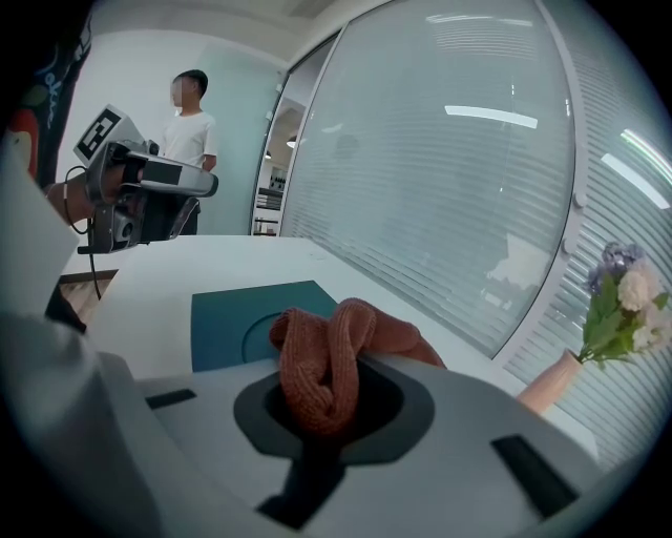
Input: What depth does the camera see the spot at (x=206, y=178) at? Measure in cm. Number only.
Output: 13.4
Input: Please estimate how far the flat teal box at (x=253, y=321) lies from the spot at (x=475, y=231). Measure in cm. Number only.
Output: 43.8
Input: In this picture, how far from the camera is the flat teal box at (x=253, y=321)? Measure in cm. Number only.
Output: 13.2
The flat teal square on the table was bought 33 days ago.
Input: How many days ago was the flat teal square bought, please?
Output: 33 days ago
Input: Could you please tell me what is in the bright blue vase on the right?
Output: Flowers, but the vase is pinkish, not blue.
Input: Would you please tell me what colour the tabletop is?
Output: The tabletop is white.
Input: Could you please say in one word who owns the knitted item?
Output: Unknown
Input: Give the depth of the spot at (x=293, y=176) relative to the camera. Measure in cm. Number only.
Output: 83.2
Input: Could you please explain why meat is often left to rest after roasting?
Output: Resting helps the meat keep its juices when it is cut.
